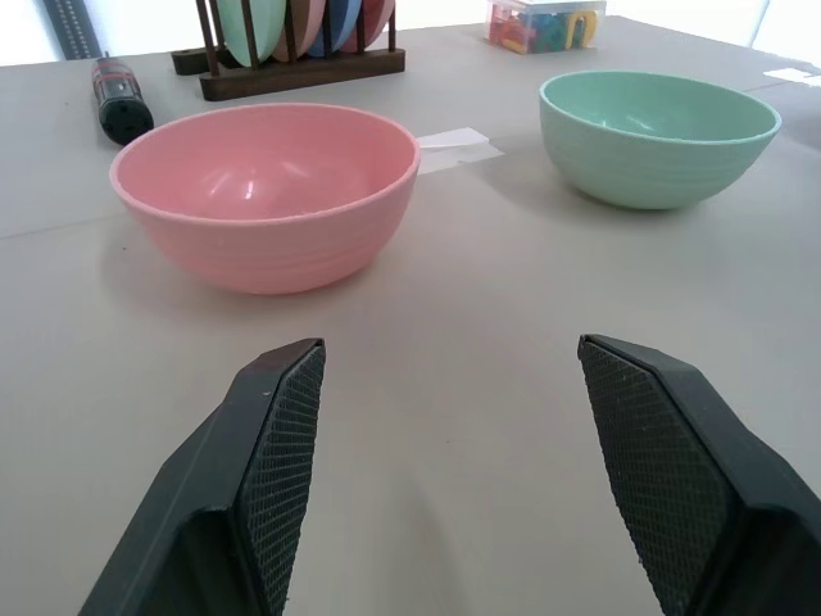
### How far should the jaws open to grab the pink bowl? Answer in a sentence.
The breadth of the pink bowl is about 11.9 cm.

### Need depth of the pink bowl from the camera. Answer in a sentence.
The camera depth at the pink bowl is 29.9 cm.

